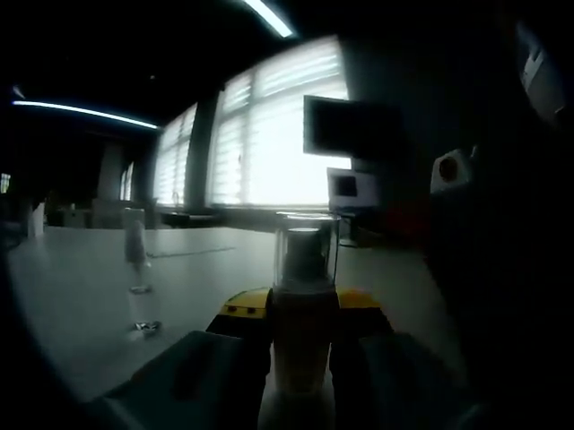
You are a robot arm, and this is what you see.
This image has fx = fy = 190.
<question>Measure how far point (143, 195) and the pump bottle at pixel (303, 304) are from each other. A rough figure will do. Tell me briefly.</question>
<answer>Roughly 485 centimeters in a straight line.</answer>
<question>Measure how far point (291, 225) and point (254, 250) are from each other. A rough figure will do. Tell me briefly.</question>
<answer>Roughly 53 centimeters in a straight line.</answer>
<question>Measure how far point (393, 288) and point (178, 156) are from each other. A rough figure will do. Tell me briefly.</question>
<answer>Roughly 323 centimeters in a straight line.</answer>
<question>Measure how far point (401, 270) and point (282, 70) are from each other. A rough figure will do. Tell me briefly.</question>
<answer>Roughly 205 centimeters in a straight line.</answer>
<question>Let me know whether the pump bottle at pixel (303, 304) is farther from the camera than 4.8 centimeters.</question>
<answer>yep</answer>
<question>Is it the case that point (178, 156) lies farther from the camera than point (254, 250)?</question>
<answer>yep</answer>
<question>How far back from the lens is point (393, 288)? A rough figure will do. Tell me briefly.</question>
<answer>25 centimeters.</answer>
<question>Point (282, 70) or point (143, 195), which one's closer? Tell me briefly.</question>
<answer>Point (282, 70) is in front.</answer>
